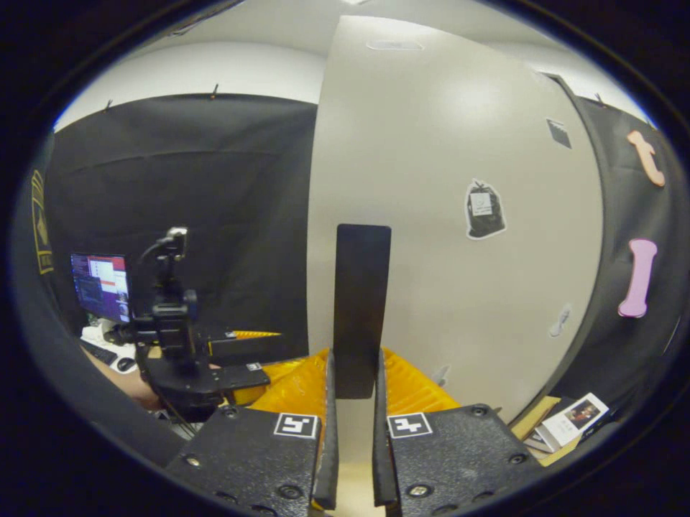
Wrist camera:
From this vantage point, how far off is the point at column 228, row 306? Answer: 52 cm
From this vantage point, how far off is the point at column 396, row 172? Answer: 16 cm
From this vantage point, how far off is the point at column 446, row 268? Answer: 16 cm
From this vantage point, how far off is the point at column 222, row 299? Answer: 52 cm
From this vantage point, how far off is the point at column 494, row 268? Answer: 15 cm
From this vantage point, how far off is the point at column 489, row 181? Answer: 15 cm
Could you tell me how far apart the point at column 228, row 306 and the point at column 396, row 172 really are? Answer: 54 cm
